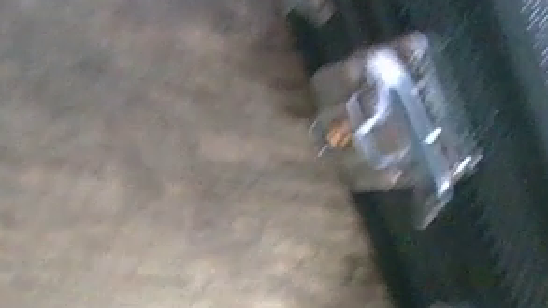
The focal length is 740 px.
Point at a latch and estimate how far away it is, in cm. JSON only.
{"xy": [386, 127], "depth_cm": 13.1}
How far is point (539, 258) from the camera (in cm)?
12.2
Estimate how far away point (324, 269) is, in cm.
16.1
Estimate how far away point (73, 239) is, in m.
0.135
